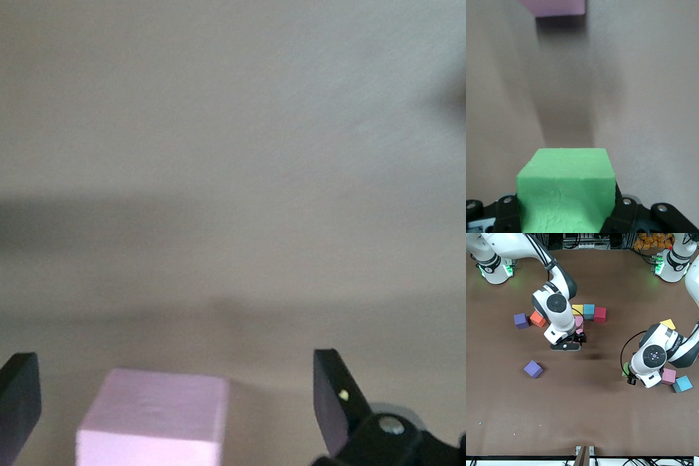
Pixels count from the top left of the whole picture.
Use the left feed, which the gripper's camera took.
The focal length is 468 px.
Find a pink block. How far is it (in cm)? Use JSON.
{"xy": [154, 422], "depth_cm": 21.1}
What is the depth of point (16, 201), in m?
0.26
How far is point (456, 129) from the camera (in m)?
0.24
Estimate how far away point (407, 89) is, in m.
0.24
